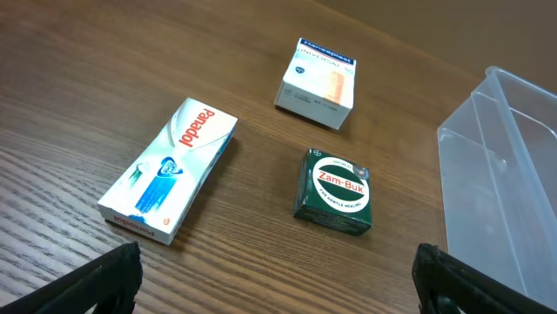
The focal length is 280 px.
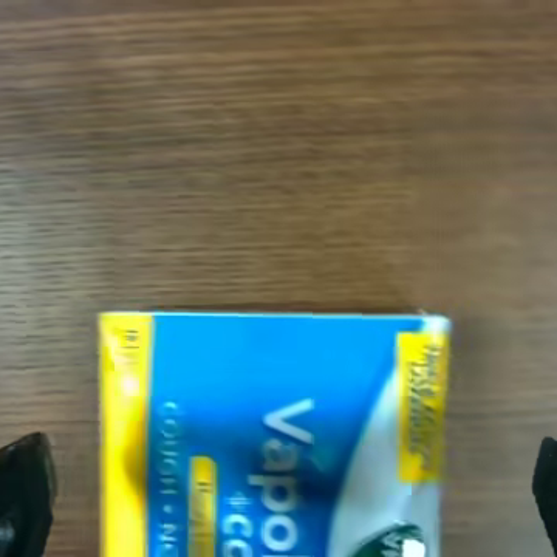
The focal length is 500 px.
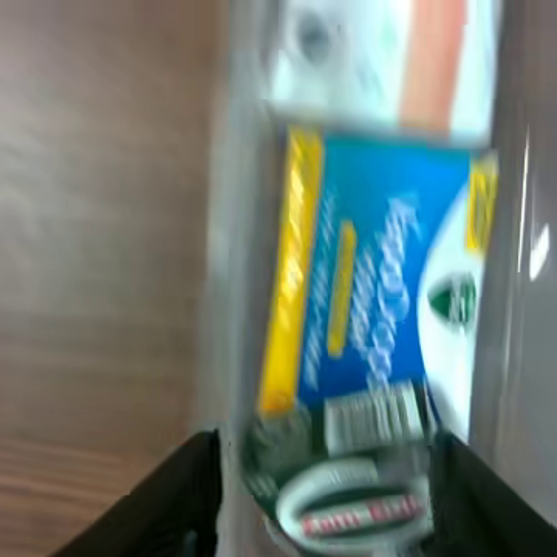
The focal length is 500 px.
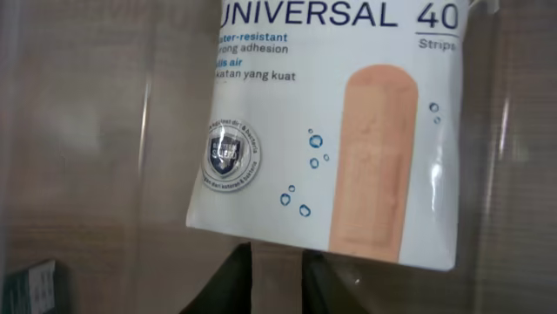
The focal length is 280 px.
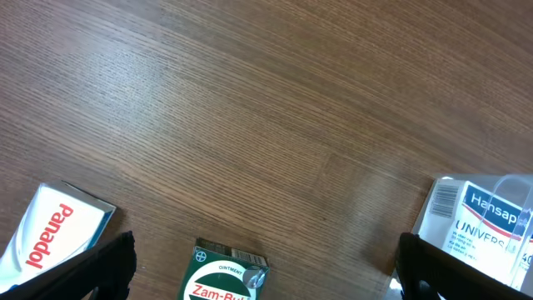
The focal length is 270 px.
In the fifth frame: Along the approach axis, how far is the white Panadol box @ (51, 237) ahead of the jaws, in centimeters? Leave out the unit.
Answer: 7.3
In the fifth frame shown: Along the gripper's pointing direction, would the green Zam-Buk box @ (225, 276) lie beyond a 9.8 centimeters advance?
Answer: No.
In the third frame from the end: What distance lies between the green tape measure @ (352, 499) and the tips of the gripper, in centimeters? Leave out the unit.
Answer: 7.1
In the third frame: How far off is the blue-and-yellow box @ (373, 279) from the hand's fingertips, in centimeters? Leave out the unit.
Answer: 8.9
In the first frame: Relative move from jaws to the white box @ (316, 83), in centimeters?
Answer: 4.0 right, then 1.1 up, then 23.3 forward
